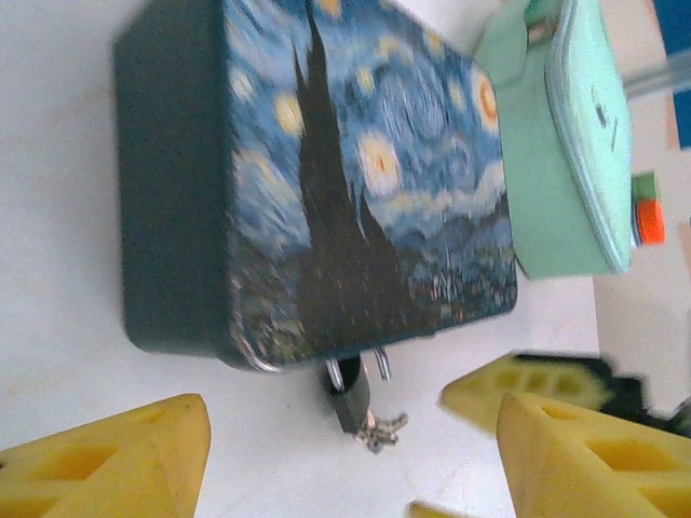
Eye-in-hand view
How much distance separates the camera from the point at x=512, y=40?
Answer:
34.6 cm
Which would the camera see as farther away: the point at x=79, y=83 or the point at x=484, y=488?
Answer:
the point at x=484, y=488
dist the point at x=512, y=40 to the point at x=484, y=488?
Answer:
35.8 cm
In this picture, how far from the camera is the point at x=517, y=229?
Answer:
39.1 cm
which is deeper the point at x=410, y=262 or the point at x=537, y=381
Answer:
the point at x=537, y=381
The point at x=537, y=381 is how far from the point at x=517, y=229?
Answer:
24.2 cm
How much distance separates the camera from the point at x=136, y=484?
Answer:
6.5 cm
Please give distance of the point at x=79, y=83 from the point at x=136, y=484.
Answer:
13.8 cm
